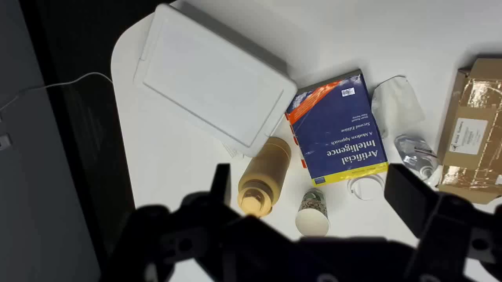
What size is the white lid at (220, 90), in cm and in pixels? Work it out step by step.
True size ≈ 32.7 cm
Edges: (145, 44), (276, 124)
Size in pixels = sqrt((276 - 145)^2 + (124 - 44)^2) = 153 px
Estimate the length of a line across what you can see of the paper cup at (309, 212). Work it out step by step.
True size ≈ 7.1 cm
Edges: (297, 212), (326, 212)
Size in pixels = 326 - 297 = 29 px
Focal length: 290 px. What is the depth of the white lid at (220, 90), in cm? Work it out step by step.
Depth = focal length * true size / size in pixels = 290 * 32.7 / 153 = 62.0 cm
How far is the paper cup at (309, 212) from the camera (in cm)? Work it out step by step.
Depth = focal length * true size / size in pixels = 290 * 7.1 / 29 = 71.0 cm
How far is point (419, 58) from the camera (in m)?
0.606
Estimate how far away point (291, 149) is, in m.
0.758
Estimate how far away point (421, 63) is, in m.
0.608
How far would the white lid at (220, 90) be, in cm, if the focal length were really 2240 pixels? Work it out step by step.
Depth = focal length * true size / size in pixels = 2240 * 32.7 / 153 = 478.7 cm
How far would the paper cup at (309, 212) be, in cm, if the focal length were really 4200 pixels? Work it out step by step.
Depth = focal length * true size / size in pixels = 4200 * 7.1 / 29 = 1028.3 cm
